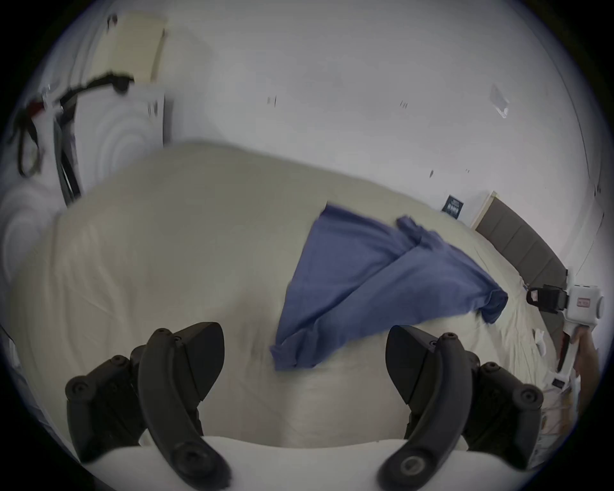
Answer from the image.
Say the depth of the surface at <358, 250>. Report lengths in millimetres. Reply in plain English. I'd say 326 millimeters.
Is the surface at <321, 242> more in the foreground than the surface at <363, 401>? No.
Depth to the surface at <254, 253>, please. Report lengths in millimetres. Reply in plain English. That's 274 millimeters.
